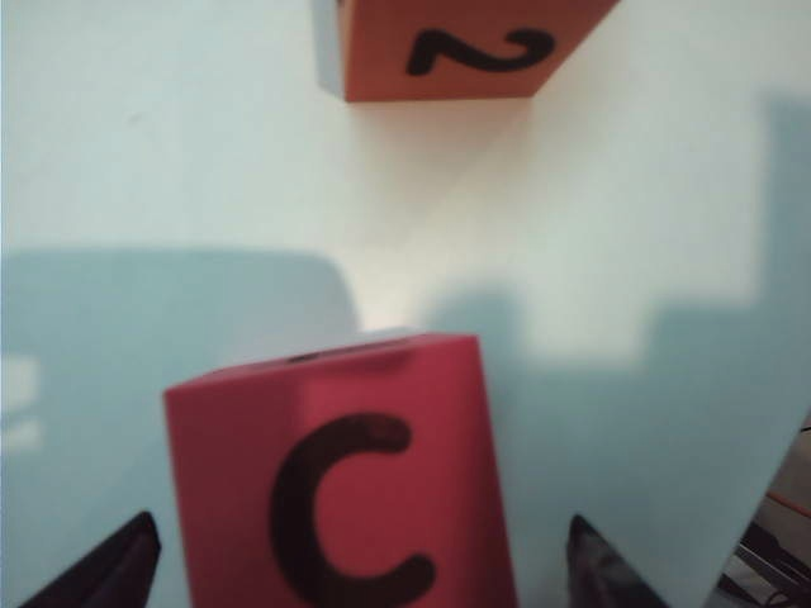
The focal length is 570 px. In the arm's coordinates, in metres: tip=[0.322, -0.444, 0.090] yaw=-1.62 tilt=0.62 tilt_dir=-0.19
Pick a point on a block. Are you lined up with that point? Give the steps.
Block: at (336, 480)
Spot straight below the gripper: (360, 535)
Gap right in the picture ≈ -0.004 m
Gap up in the picture ≈ 0.009 m
Picture right, in the arm's axes = (cos(yaw), sin(yaw)) = (cos(-1.62), sin(-1.62)) = (-0.049, -0.999)
Picture up, in the arm's axes = (-sin(yaw), cos(yaw)) = (0.999, -0.049)
Move = gap right · picture right + gap up · picture up = -0.004 · (-0.049, -0.999) + 0.009 · (0.999, -0.049) = (0.009, 0.004) m
Goal = tip + move = (0.322, -0.444) + (0.009, 0.004) = (0.331, -0.440) m
Length of the move = √(0.009² + 0.004²) = 0.010 m
Lined up (within 0.02 m)? 0.010 < 0.02, so yes
